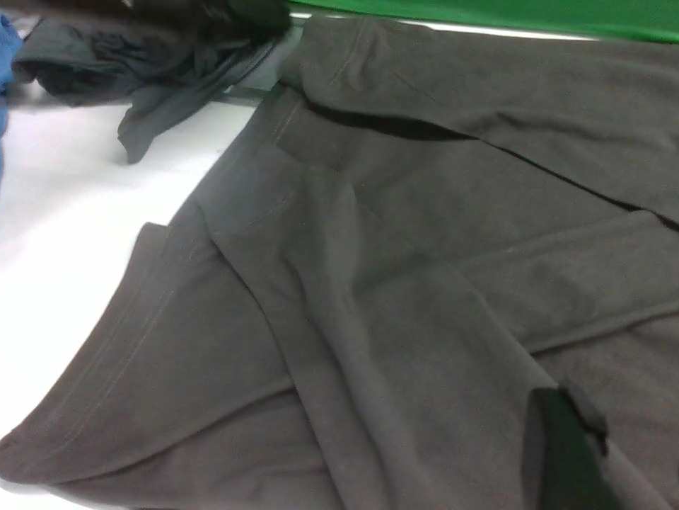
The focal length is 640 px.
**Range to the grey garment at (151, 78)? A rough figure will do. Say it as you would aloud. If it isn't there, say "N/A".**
Twenty-four inches.

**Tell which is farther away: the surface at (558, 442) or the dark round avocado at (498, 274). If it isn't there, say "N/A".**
N/A

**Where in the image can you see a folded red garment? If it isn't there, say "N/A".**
N/A

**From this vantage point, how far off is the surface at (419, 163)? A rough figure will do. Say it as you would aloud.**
Twenty inches.

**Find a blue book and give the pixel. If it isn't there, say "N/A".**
N/A

